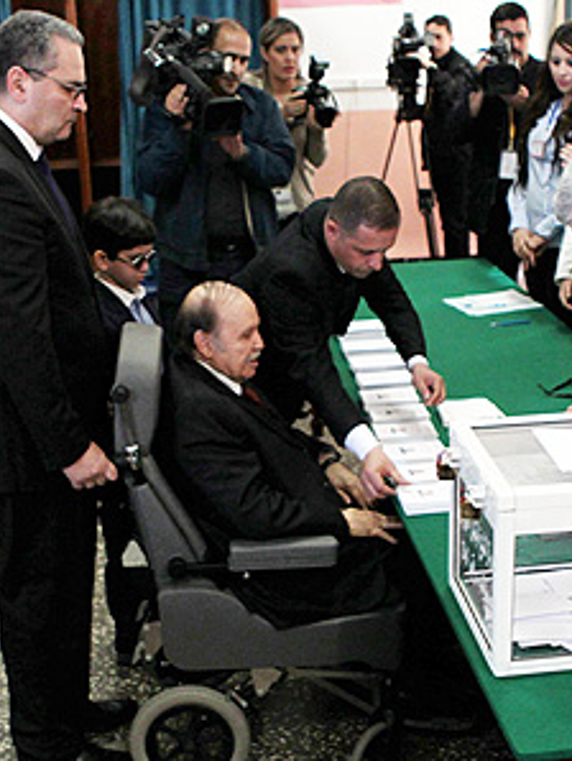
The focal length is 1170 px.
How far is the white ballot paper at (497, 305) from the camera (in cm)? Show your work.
Opposite edges: (443, 300), (540, 307)
True size: about 32.3 cm
Apparent size = sqrt((540 - 443)^2 + (307 - 300)^2) = 97 px
Depth = focal length * true size / apparent size = 1170 * 32.3 / 97 = 389.6 cm
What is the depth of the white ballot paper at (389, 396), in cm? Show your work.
Opposite edges: (359, 395), (417, 393)
True size: about 15.5 cm
Apparent size = sqrt((417 - 359)^2 + (395 - 393)^2) = 58 px
Depth = focal length * true size / apparent size = 1170 * 15.5 / 58 = 312.7 cm
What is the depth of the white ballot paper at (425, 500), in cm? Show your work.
Opposite edges: (397, 500), (453, 494)
True size: about 11.7 cm
Apparent size = sqrt((453 - 397)^2 + (500 - 494)^2) = 56 px
Depth = focal length * true size / apparent size = 1170 * 11.7 / 56 = 244.4 cm
